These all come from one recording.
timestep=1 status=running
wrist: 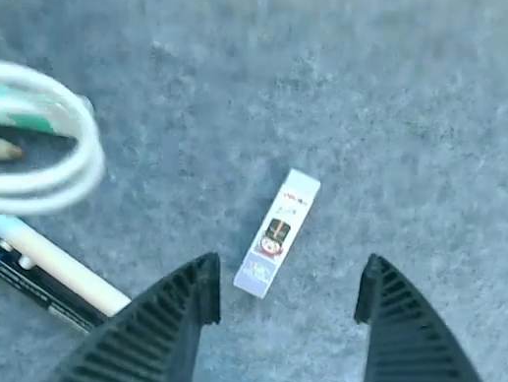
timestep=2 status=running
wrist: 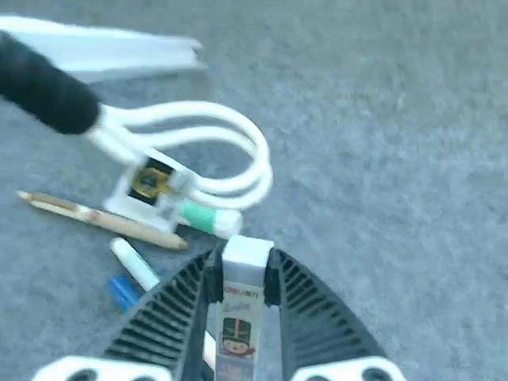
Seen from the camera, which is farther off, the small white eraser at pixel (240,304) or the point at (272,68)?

The point at (272,68) is further.

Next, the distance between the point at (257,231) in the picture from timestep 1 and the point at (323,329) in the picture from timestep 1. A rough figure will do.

The distance is about 6 centimetres.

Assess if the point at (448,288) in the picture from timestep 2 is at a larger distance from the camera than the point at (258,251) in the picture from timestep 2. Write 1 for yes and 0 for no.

1

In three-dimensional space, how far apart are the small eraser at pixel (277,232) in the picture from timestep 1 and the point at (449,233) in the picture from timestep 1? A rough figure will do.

Somewhere around 8 centimetres.

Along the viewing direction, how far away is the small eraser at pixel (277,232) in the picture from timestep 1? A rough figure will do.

That's 20 centimetres.

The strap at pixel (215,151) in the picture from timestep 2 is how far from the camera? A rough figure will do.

Depth: 26 centimetres.

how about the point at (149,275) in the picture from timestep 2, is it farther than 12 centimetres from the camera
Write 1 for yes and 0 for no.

1

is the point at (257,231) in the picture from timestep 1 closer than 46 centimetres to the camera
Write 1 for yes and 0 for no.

1

